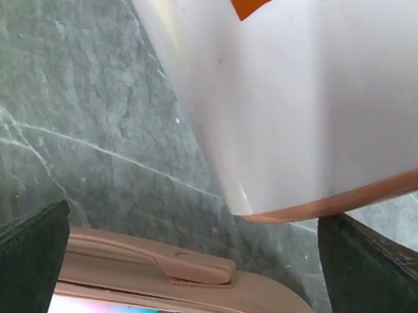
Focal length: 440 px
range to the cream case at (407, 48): 9.4 centimetres.
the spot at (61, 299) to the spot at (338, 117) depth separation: 22.5 centimetres.
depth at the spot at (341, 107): 10.5 centimetres.
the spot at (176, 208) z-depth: 38.5 centimetres.
